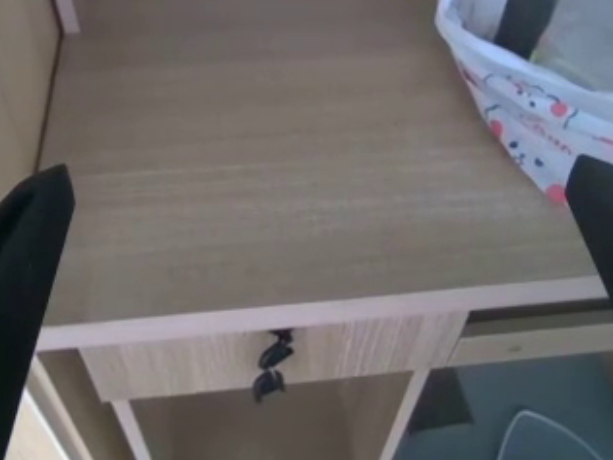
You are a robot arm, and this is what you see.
Distance of the spot at column 443, row 136 from the lens?
(a) 24.7 cm (b) 115.9 cm (c) 53.5 cm
-> (c)
What is the depth value of the spot at column 388, row 369?
(a) 231.3 cm (b) 113.3 cm (c) 55.5 cm
-> (c)
What's the camera's distance to the spot at column 158, row 33?
(a) 60.3 cm (b) 289.9 cm (c) 132.2 cm
-> (a)
Find which of the spot at column 340, row 350 and the spot at column 505, row 396 lies farther from the camera.
(a) the spot at column 505, row 396 (b) the spot at column 340, row 350
-> (a)
